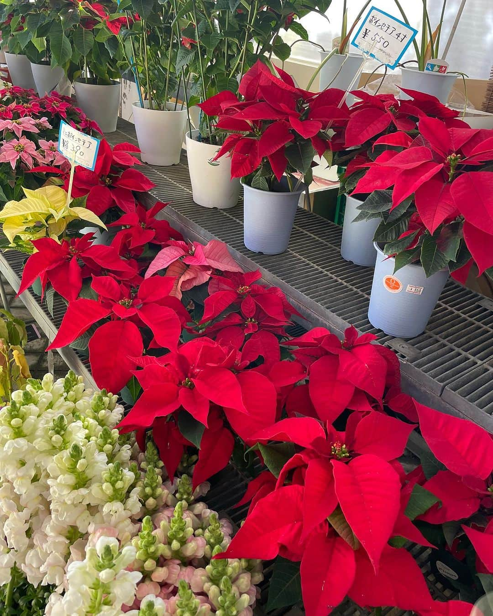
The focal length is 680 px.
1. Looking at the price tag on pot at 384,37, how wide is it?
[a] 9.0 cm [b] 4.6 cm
[a]
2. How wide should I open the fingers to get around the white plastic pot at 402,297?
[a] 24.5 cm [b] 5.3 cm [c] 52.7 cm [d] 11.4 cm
[d]
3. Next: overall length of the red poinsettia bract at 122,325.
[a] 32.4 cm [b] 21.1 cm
[b]
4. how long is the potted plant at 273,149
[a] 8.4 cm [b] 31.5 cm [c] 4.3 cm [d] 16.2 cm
[b]
